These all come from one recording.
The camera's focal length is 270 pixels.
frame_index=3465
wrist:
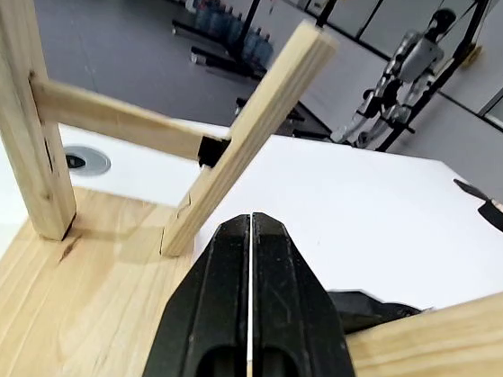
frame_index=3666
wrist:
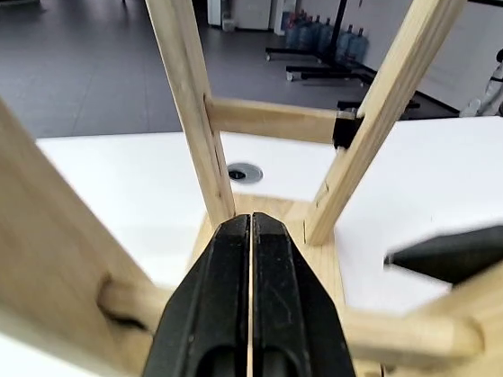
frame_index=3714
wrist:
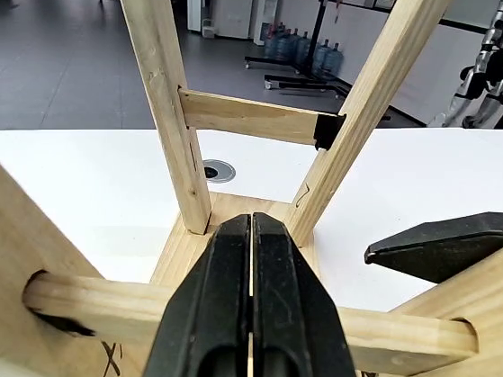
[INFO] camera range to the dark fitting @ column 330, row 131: 8 inches.
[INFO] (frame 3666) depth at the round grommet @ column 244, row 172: 16 inches.
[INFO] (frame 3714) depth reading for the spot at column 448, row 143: 23 inches.
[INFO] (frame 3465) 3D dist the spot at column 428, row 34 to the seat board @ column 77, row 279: 85 inches.
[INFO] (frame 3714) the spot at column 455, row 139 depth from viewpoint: 24 inches.
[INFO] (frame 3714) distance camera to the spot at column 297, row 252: 3 inches.
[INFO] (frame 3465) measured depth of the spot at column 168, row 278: 9 inches.
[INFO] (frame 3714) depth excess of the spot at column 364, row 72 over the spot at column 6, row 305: 5 inches.
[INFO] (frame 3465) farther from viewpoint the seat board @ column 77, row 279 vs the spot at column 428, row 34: The spot at column 428, row 34.
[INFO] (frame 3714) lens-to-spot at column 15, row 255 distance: 3 inches.
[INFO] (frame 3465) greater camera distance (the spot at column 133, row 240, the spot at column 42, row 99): The spot at column 133, row 240.
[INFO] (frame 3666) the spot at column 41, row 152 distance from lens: 3 inches.
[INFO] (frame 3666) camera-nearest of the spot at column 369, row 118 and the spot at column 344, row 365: The spot at column 344, row 365.
